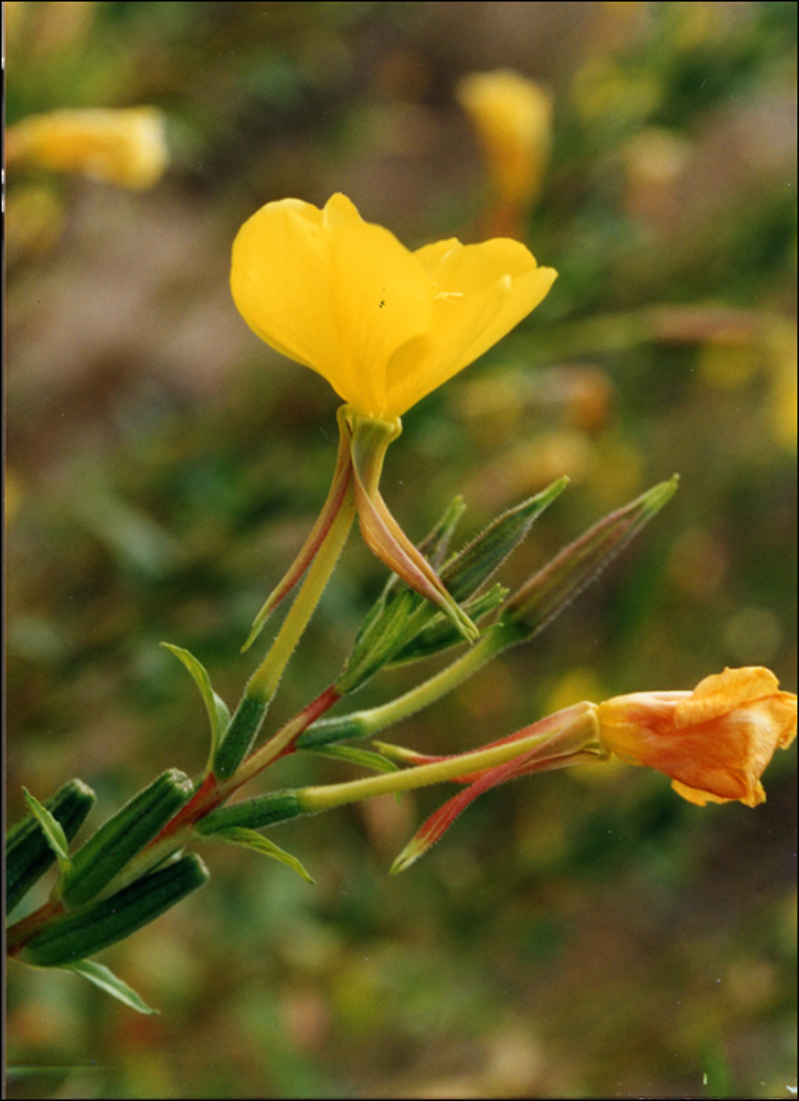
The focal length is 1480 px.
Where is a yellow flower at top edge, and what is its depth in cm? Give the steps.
Pixel: (376, 299)
Edge pixels: (231, 277), (518, 321)
Size in the image = √((518 - 231)² + (321 - 277)²) = 290 px
True size ≈ 3.4 cm
Distance from the camera = focal length × true size / size in the image = 1480 × 3.4 / 290 = 17.4 cm
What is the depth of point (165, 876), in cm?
19.9
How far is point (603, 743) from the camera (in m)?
0.19
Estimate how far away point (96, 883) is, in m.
0.20
